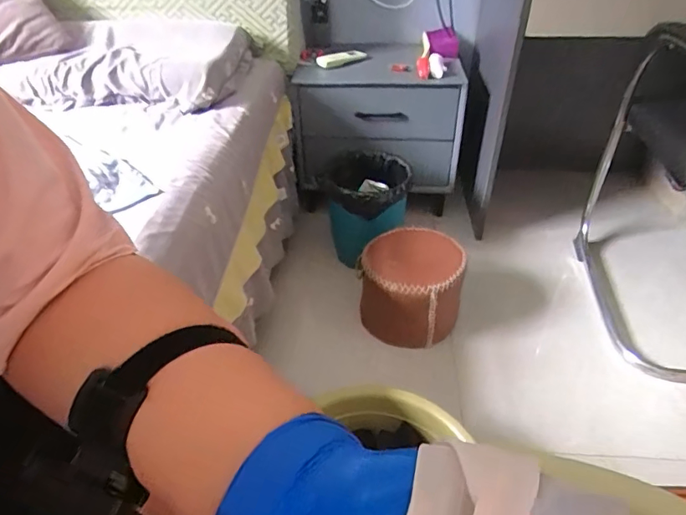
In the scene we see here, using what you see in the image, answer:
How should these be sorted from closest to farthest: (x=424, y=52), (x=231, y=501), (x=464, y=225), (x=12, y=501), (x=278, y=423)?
(x=231, y=501) < (x=278, y=423) < (x=12, y=501) < (x=424, y=52) < (x=464, y=225)

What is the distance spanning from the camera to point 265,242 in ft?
3.987

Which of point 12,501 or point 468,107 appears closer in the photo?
point 12,501

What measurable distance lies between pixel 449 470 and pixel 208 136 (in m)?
0.914

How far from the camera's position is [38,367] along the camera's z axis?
0.962ft

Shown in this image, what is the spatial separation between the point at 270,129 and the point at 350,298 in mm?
497

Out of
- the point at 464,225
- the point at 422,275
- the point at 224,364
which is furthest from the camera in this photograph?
the point at 464,225

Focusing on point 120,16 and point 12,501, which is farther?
point 120,16

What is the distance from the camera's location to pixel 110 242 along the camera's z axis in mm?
328

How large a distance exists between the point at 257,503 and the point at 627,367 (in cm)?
116.4

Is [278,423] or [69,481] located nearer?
[278,423]

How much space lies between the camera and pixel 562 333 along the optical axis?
129.8 cm

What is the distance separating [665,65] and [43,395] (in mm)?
1283

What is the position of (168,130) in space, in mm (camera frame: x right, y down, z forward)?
(-360, -262, 1018)

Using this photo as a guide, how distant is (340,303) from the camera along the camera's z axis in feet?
4.454

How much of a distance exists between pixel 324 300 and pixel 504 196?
27.05 inches

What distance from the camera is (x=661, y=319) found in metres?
1.255

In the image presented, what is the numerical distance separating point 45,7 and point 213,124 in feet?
1.775

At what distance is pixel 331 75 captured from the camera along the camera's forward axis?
3.997 feet

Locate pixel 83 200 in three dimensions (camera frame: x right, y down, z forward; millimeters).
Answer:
(-164, -36, 312)

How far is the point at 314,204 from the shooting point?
1.440 meters

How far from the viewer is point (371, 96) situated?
1.223 meters

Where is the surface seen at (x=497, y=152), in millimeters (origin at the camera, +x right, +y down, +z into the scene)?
(408, -277, 1302)
